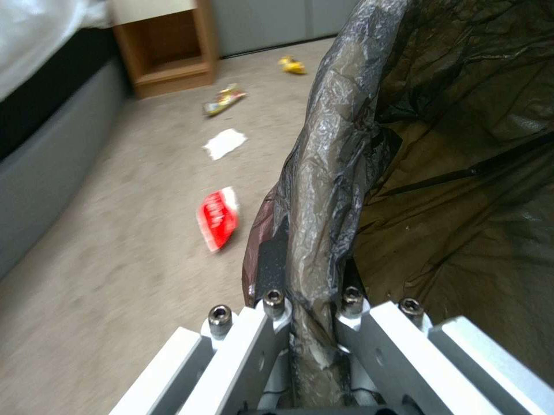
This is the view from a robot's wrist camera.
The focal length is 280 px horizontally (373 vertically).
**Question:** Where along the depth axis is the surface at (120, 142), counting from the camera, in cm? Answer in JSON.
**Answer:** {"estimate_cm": 105.7}

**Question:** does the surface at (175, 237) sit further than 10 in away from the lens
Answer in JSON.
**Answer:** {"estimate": true}

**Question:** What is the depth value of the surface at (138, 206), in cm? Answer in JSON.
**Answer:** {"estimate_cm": 81.8}

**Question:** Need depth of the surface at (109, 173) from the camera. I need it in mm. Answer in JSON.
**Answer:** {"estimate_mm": 937}

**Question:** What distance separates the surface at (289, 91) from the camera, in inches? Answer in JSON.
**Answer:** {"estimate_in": 46.1}

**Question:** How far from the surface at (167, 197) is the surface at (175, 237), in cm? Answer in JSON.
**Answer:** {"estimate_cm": 14.5}

